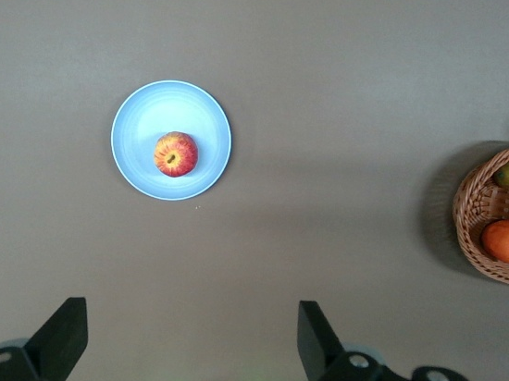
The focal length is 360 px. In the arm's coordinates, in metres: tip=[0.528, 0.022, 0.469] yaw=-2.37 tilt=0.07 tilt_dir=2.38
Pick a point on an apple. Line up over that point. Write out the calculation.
Apple: pixel (177, 152)
Spot straight below the gripper: (209, 182)
Gap right in the image ~ -0.048 m
Gap up in the image ~ 0.055 m
Image right, in the arm's axes = (cos(yaw), sin(yaw)) = (cos(-2.37), sin(-2.37)) = (-0.717, -0.697)
Image up, in the arm's axes = (-sin(yaw), cos(yaw)) = (0.697, -0.717)
Move = gap right * image right + gap up * image up = -0.048 * (-0.717, -0.697) + 0.055 * (0.697, -0.717) = (0.073, -0.006) m
New position = tip + move = (0.528, 0.022) + (0.073, -0.006) = (0.601, 0.016) m
Length of the move = sqrt(0.073**2 + (-0.006)**2) = 0.073 m
Lined up before moving (within 0.02 m)? 0.073 >= 0.02, so no
